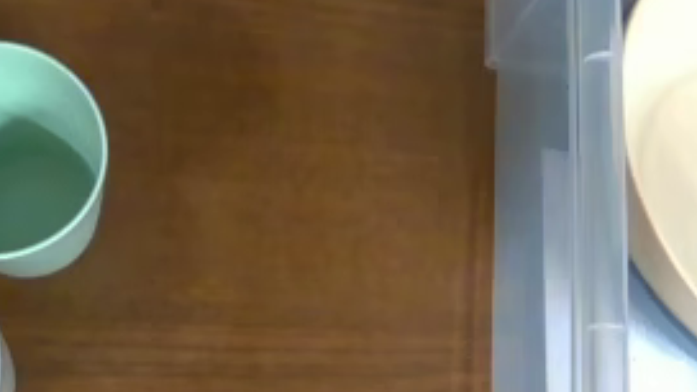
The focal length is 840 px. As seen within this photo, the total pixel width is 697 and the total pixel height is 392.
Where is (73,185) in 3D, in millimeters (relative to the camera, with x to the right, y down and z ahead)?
(-119, -5, 348)

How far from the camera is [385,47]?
0.401 metres

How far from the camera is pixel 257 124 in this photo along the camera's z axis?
378 millimetres

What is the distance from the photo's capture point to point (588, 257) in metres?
0.241

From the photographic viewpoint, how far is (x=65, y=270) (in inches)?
13.42

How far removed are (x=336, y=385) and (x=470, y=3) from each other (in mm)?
195

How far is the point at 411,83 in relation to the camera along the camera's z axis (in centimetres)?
39.8

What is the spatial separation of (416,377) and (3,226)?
18.7 centimetres

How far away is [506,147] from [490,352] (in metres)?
0.093

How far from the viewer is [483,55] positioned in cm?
41.1

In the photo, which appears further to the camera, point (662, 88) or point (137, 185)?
point (662, 88)

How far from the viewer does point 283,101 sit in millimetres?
383

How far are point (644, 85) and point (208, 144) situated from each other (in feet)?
0.620

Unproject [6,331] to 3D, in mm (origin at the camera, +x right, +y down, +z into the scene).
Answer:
(-142, 56, 328)

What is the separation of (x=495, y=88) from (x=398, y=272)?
0.103 metres

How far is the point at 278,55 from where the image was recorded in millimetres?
390

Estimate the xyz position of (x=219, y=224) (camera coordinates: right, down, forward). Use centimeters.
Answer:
(-5.7, 1.2, 36.0)

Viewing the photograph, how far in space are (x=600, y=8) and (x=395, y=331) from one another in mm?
161

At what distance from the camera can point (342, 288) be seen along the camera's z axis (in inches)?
14.25

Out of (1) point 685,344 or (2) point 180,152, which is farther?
(2) point 180,152

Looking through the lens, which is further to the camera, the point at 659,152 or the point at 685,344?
the point at 659,152
